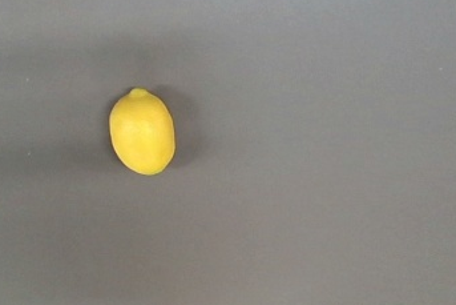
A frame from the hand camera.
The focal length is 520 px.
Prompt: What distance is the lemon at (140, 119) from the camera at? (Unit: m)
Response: Depth: 0.506 m.

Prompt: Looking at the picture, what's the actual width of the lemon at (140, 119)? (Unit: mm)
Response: Just about 63 mm.

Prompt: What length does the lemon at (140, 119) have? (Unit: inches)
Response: Around 3.5 in long.

